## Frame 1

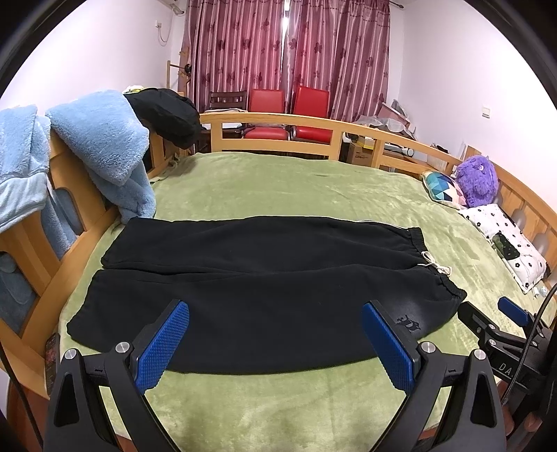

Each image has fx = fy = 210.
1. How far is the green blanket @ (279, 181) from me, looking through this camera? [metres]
0.863 m.
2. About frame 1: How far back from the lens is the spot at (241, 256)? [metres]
0.482 m.
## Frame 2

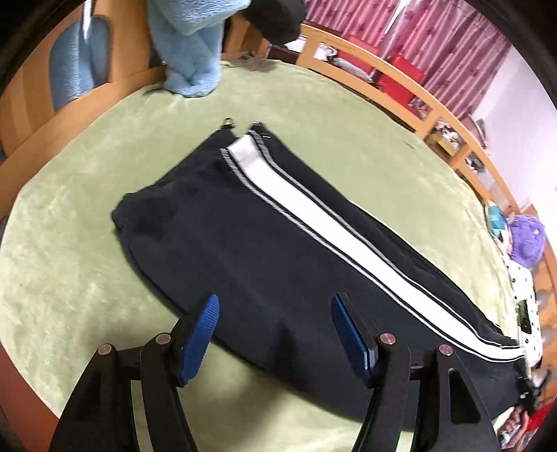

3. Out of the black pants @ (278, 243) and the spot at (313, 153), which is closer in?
The black pants @ (278, 243).
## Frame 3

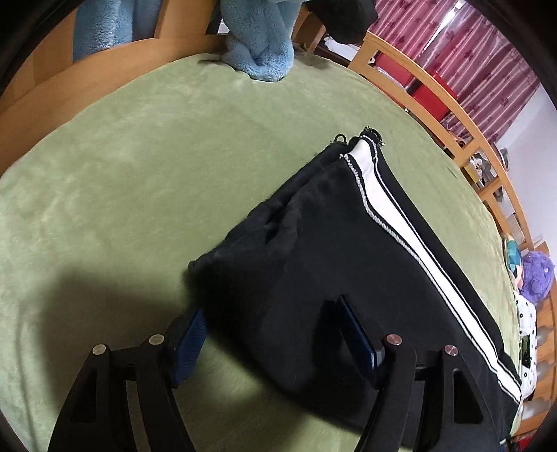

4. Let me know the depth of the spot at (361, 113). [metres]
0.396 m.
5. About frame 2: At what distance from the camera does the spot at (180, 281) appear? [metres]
0.163 m.
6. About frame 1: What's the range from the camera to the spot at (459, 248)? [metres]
0.595 m.
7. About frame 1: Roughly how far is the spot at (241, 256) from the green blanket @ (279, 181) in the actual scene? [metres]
0.482 m.
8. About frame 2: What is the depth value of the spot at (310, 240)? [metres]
0.221 m.
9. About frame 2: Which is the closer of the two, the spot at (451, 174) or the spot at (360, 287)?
The spot at (360, 287).
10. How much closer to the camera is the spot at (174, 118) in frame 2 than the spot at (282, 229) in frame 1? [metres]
0.271 m.
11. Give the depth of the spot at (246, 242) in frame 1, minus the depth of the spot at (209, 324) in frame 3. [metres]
0.420 m.
